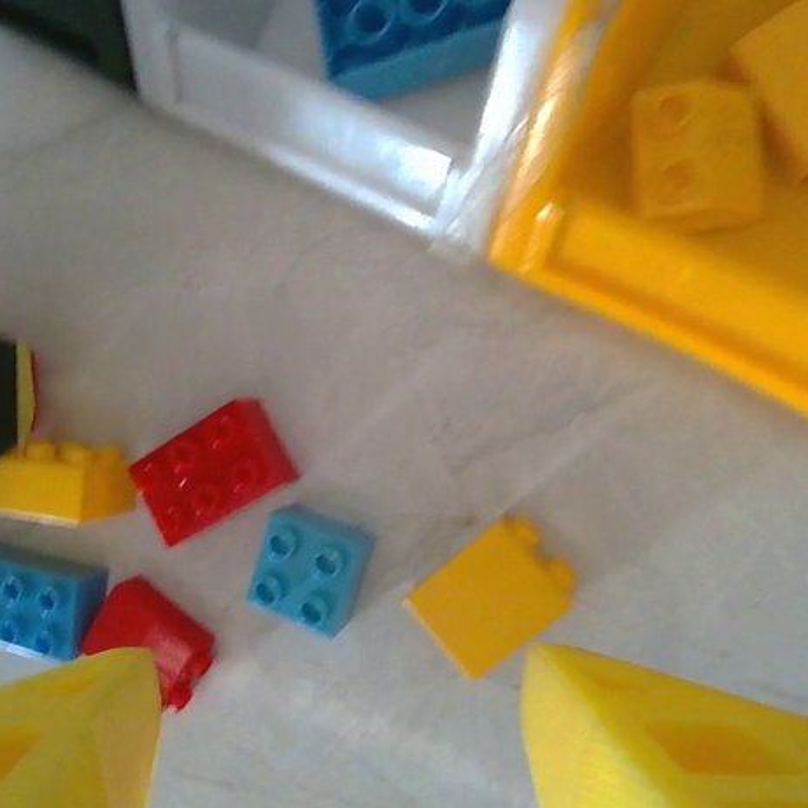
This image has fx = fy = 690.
**Pushing it away from the image centre, which direction does the yellow bin at pixel column 686, row 290 go: left or right?**
right

**If the camera had to dodge the yellow bin at pixel column 686, row 290, which way should it dodge, left or right?**
left

